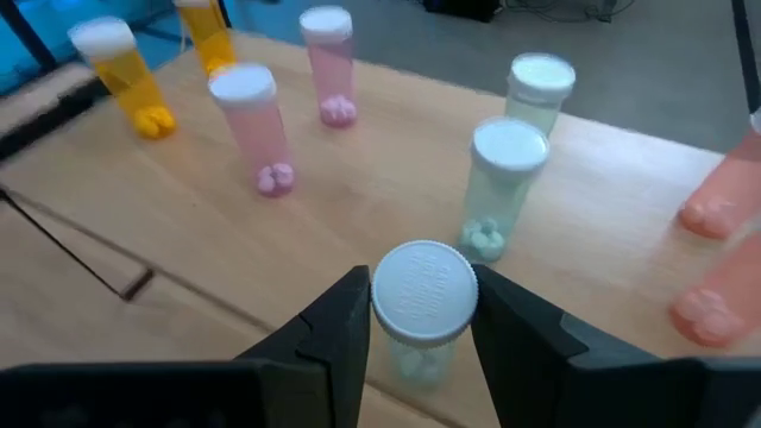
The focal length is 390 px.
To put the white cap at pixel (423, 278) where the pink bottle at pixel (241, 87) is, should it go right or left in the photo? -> left
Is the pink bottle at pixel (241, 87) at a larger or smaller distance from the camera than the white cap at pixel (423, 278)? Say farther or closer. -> farther
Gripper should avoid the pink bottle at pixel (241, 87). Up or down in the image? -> down
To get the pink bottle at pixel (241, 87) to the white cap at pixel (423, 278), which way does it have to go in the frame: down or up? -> down
